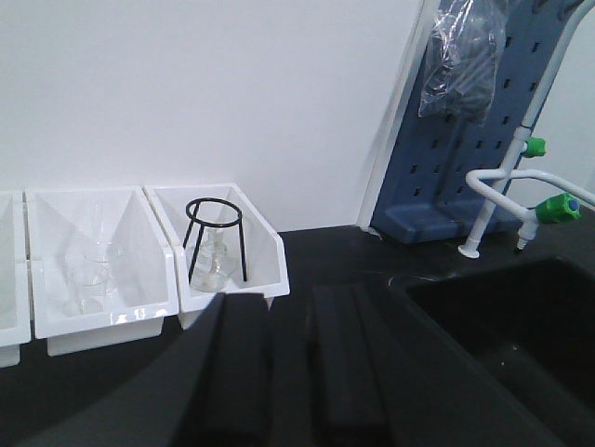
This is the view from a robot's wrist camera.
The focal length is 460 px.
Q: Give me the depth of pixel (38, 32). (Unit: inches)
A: 22
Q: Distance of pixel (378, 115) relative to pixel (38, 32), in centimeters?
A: 57
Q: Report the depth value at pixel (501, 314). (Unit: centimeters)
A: 102
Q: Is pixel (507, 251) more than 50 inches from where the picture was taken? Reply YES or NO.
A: NO
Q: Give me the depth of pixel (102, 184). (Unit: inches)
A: 27
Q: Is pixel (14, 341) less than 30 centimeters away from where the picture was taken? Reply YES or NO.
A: NO
